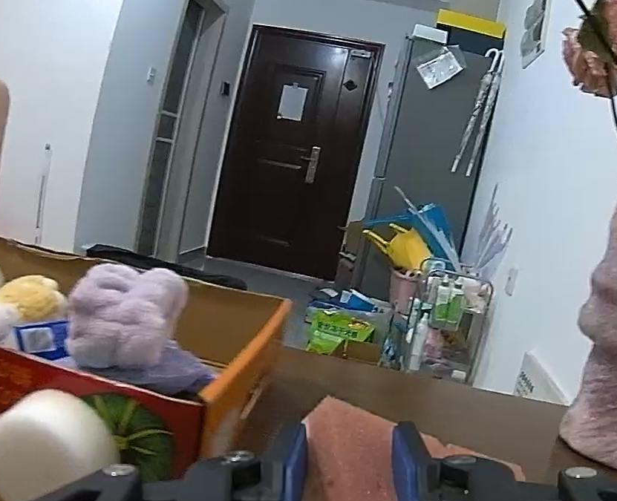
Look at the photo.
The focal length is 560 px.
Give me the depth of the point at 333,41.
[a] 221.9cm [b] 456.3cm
[b] 456.3cm
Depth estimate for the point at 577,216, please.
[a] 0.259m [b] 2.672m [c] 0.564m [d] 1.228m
[d] 1.228m
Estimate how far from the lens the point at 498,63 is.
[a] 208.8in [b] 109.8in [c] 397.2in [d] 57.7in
[b] 109.8in
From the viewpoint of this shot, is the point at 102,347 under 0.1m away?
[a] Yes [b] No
[b] No
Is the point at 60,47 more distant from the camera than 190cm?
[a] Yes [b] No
[a] Yes
